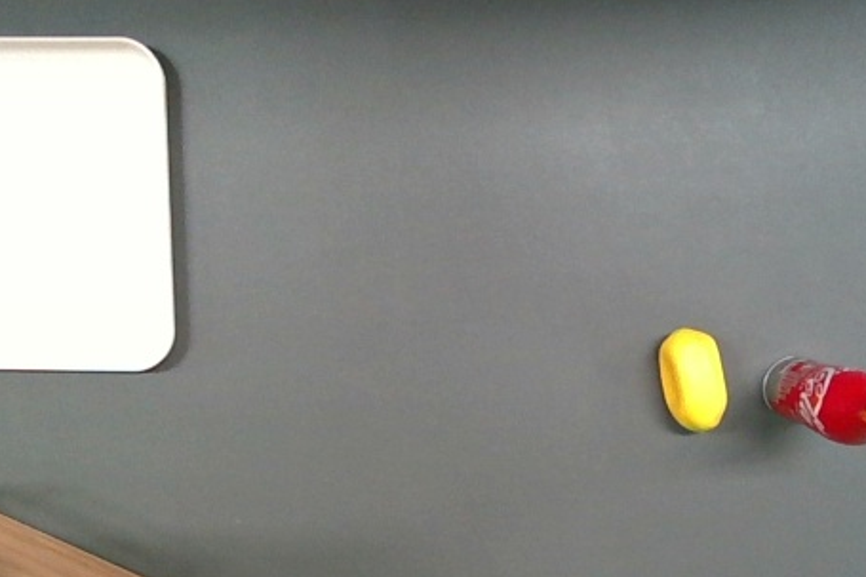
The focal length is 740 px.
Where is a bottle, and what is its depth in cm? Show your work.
Pixel: (842, 402)
Edge pixels: (841, 443), (856, 370)
Span in the image = sqrt((856 - 841)^2 + (443 - 370)^2) = 75 px
Actual span: about 4.9 cm
Distance from the camera = focal length * actual span / span in the image = 740 * 4.9 / 75 = 48.3 cm
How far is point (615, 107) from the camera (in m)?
0.571
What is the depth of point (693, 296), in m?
0.588
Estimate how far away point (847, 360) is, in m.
0.592
